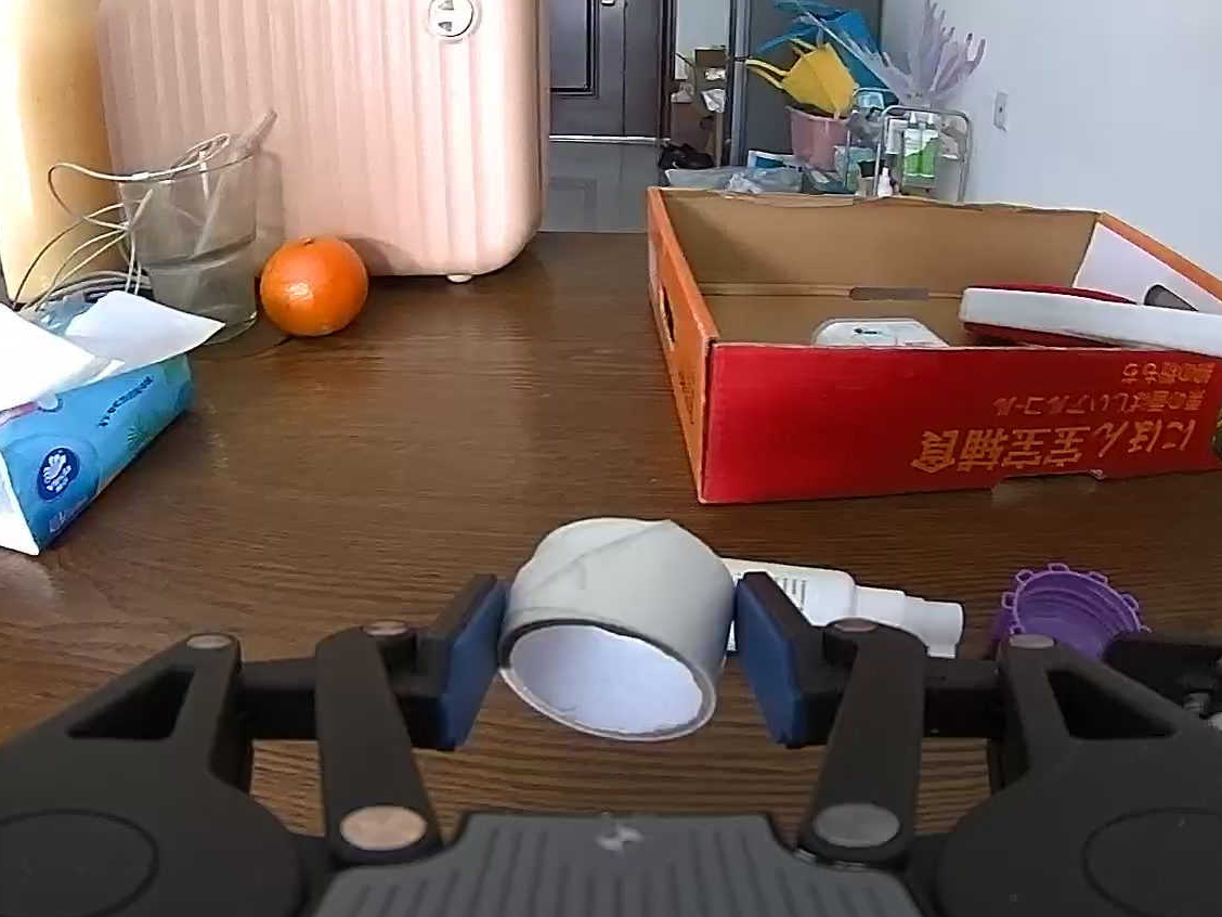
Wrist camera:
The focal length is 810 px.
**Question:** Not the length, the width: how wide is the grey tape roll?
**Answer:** approximately 0.039 m

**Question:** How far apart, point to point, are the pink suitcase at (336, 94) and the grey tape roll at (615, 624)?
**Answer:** approximately 0.424 m

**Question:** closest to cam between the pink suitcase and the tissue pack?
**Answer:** the tissue pack

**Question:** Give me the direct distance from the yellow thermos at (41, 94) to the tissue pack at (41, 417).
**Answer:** approximately 0.341 m

